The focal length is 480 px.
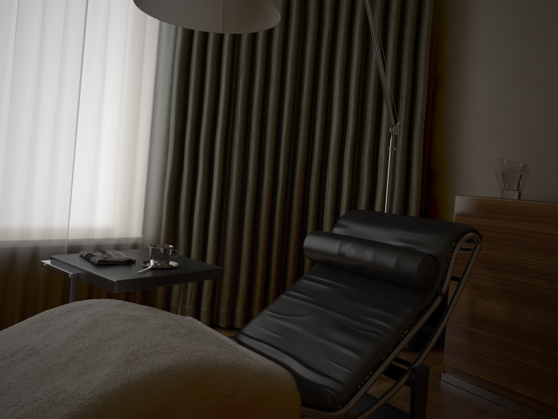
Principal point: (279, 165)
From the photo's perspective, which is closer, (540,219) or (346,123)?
(540,219)

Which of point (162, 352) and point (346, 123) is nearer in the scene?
point (162, 352)

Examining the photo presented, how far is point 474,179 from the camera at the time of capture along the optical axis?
2718 millimetres

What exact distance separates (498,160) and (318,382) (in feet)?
5.71

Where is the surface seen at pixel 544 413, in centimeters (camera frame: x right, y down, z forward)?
(109, 102, 198)

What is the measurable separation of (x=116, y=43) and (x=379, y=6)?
1.54m

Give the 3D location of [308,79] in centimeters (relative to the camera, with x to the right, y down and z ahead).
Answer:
(17, -51, 284)

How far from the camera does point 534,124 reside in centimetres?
249

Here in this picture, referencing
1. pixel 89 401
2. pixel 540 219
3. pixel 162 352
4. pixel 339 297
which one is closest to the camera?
pixel 89 401

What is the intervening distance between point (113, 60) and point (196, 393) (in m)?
2.19

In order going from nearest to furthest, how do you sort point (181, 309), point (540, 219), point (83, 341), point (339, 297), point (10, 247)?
point (83, 341), point (339, 297), point (540, 219), point (181, 309), point (10, 247)

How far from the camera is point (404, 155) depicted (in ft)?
9.02

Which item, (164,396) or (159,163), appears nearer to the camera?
(164,396)

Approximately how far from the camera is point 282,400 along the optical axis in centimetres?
117

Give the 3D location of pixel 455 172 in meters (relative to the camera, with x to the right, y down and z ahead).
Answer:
(1.03, 0.04, 2.81)

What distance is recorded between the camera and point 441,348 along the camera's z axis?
277 cm

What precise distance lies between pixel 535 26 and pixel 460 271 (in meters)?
1.34

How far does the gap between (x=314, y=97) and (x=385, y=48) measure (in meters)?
0.50

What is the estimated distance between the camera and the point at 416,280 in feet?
5.22

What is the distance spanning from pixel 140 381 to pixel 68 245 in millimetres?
1894

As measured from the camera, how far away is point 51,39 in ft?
8.33

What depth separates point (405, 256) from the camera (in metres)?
1.65

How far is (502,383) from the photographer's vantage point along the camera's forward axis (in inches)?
82.4
